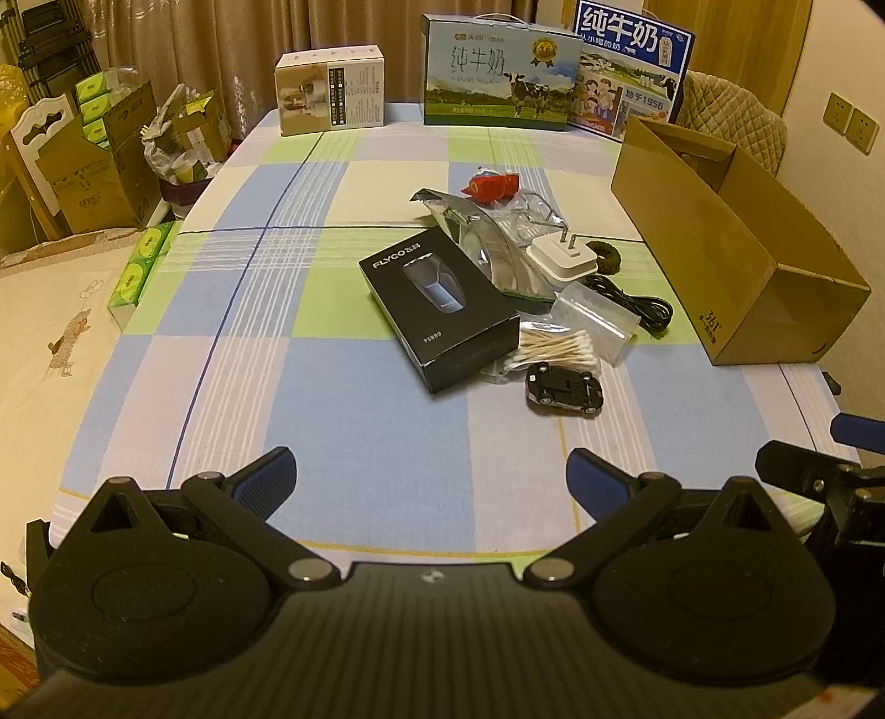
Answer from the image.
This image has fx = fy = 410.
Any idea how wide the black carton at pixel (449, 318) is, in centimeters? 8.1 cm
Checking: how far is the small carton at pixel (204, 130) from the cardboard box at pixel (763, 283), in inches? 48.5 in
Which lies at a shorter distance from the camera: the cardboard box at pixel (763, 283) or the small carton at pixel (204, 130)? the cardboard box
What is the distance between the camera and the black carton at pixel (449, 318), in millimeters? 292 mm
